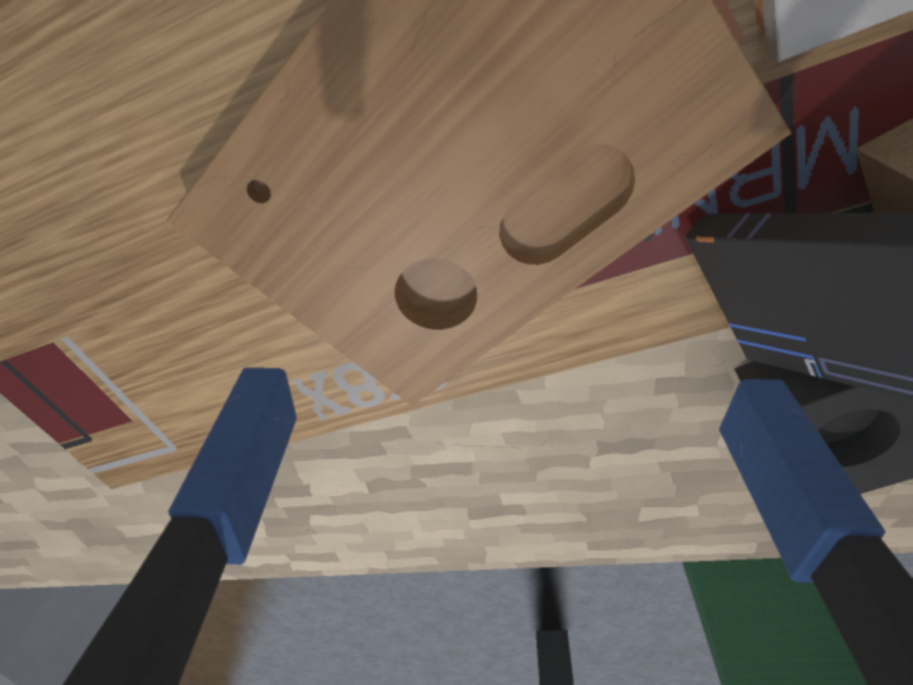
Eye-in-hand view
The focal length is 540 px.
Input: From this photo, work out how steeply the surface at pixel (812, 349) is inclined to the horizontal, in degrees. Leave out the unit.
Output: 53
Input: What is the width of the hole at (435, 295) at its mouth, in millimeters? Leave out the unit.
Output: 29
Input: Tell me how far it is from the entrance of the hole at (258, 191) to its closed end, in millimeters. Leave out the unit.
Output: 6
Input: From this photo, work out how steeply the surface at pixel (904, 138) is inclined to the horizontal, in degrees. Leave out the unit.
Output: 90
